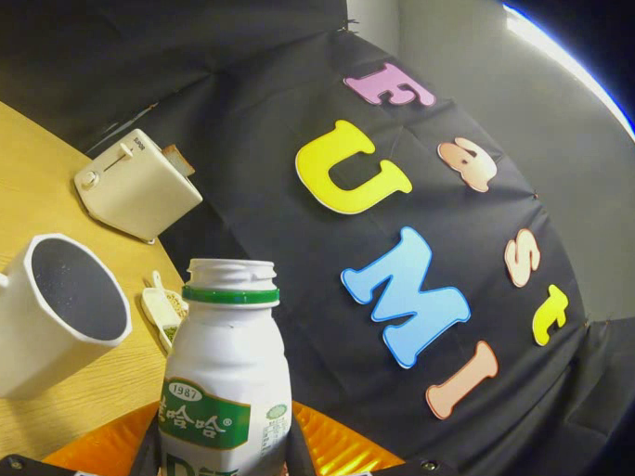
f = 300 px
Between pixel 239,63 and pixel 332,463, the one lying at greater depth is pixel 239,63.
In this photo, of pixel 268,376 and pixel 88,97, the one closer to the camera is pixel 268,376.
Looking through the camera, pixel 367,269 is about 0.765m away.
Given pixel 378,283 and pixel 317,111, the farther one from the lens is pixel 317,111.
